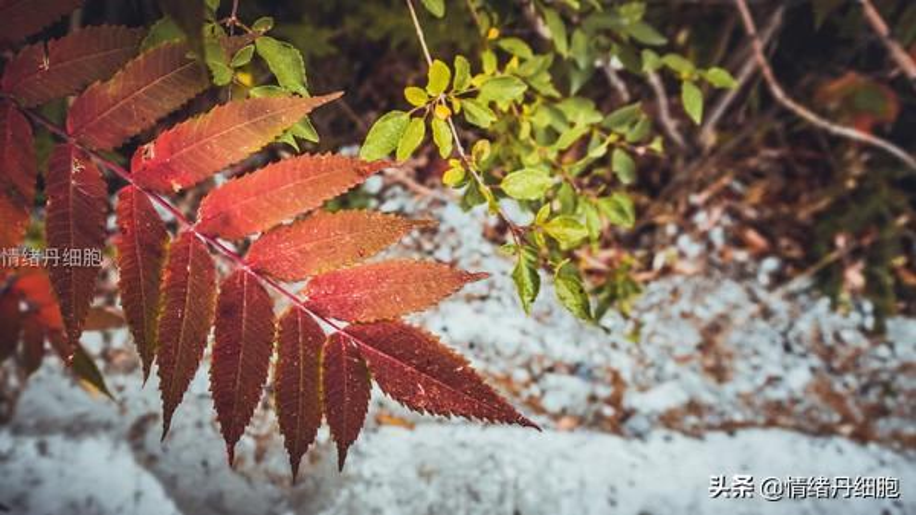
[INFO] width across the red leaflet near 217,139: 2.0 cm
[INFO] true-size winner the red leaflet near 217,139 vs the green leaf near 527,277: the red leaflet
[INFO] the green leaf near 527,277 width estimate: 1.2 cm
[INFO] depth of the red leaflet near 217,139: 28.1 cm
